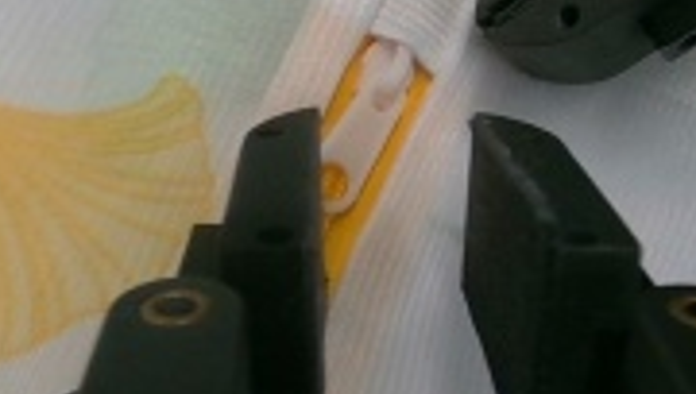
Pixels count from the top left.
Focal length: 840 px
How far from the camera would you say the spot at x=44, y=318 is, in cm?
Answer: 9.7 cm or so.
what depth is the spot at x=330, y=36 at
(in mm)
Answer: About 117 mm from the camera.
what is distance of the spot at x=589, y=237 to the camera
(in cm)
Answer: Close to 7.1 cm.
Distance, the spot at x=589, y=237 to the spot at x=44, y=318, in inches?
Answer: 2.5 in or so.
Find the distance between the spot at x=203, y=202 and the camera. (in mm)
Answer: 107 mm, roughly.
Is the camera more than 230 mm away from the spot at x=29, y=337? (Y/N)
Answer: N.
